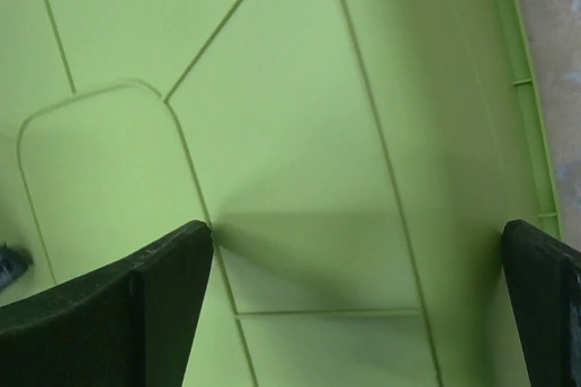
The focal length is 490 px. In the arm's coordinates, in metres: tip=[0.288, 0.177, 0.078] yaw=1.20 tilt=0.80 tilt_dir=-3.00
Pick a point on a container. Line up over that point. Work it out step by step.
Container: pixel (240, 65)
Spot straight below the gripper: (355, 230)
Error right in the picture ≈ -0.026 m
Error up in the picture ≈ 0.049 m
Picture right, in the arm's axes = (cos(yaw), sin(yaw)) = (cos(1.20), sin(1.20)) = (0.362, 0.932)
Picture up, in the arm's axes = (-sin(yaw), cos(yaw)) = (-0.932, 0.362)
Move = error right · picture right + error up · picture up = -0.026 · (0.362, 0.932) + 0.049 · (-0.932, 0.362) = (-0.055, -0.006) m
New position = tip + move = (0.288, 0.177) + (-0.055, -0.006) = (0.233, 0.171) m
Distance to move = √((-0.055)² + (-0.006)²) = 0.055 m
Lined up before the move (within 0.02 m)? 0.055 ≥ 0.02, so no
